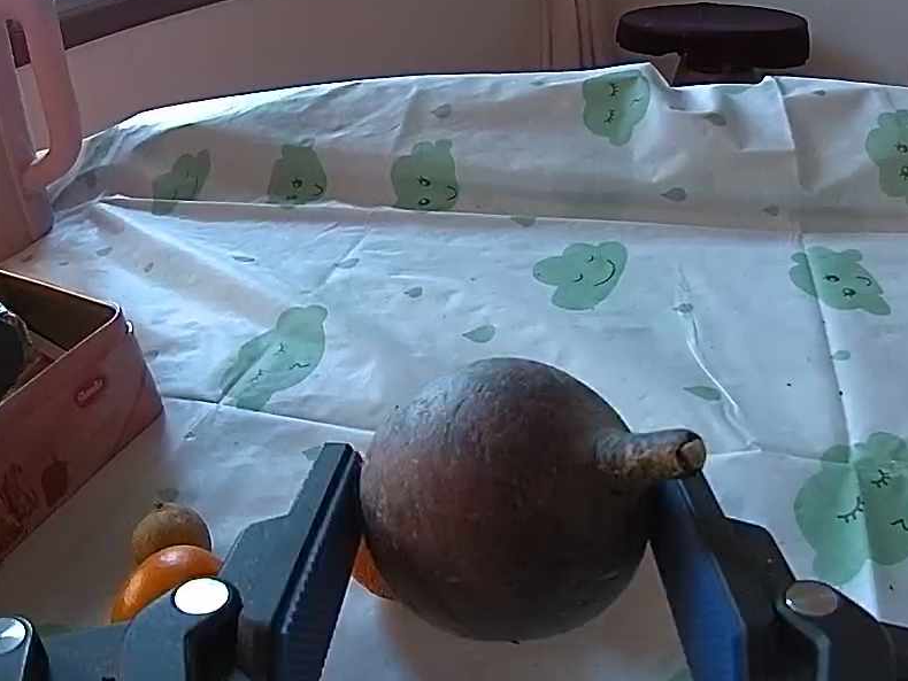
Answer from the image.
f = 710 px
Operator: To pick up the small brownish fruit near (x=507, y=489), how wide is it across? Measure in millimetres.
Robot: 45 mm
